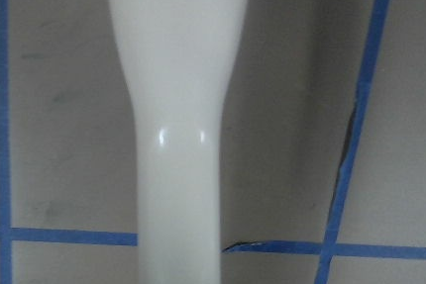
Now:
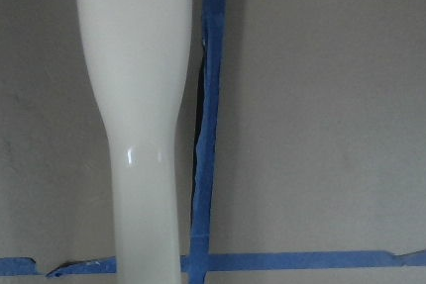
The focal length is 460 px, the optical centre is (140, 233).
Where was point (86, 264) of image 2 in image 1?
[251, 244]
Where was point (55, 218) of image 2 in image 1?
[236, 211]
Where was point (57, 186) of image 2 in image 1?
[242, 189]
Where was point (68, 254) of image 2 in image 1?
[240, 237]
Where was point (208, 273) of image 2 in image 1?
[334, 256]
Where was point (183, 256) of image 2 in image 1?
[318, 243]
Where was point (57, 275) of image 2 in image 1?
[231, 251]
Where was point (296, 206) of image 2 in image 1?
[401, 213]
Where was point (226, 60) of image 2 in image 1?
[368, 113]
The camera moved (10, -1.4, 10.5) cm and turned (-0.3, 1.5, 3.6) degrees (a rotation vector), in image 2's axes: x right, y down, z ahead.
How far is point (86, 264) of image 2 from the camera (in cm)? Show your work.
Match in image 1: (251, 244)
Lens distortion: small
With the camera's turn undone = (251, 244) rotated by (0.3, -1.5, -3.6) degrees = (239, 235)
Disparity in x = 239 - 86 = 153 px
Pixels from centre = 239 - 140 = 99 px
Depth = (focal length · move right - pixels from centre · move ahead) / disparity = (460 · 10 - 99 · 10.5) / 153 = (4600 - 1039.5) / 153 = 3560.5 / 153 = 23.3 cm
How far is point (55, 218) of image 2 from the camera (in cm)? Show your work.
Match in image 1: (236, 211)
Lens distortion: small
With the camera's turn undone = (236, 211) rotated by (0.3, -1.5, -3.6) degrees = (222, 203)
Disparity in x = 222 - 55 = 167 px
Pixels from centre = 222 - 140 = 82 px
Depth = (focal length · move right - pixels from centre · move ahead) / disparity = (460 · 10 - 82 · 10.5) / 167 = (4600 - 861) / 167 = 3739 / 167 = 22.4 cm
